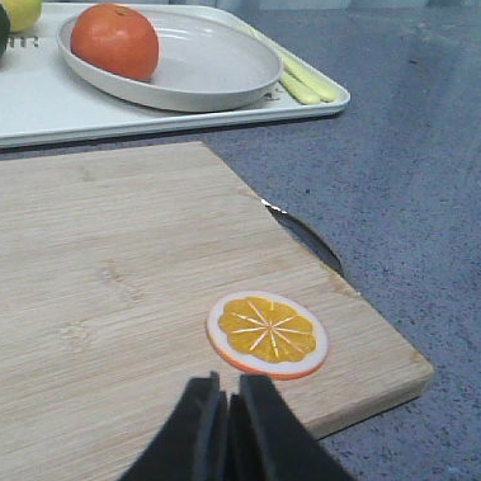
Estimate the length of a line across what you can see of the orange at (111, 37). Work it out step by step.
Actual size ~ 6.7 cm
Edges: (75, 25), (157, 52)
Apparent size = sqrt((157 - 75)**2 + (52 - 25)**2) = 86 px
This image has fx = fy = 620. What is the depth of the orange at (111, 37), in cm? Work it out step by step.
Depth = focal length * actual size / apparent size = 620 * 6.7 / 86 = 48.3 cm
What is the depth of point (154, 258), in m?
0.331
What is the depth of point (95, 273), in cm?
31.4
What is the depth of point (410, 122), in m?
0.584
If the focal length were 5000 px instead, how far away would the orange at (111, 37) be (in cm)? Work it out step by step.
Depth = focal length * actual size / apparent size = 5000 * 6.7 / 86 = 389.5 cm
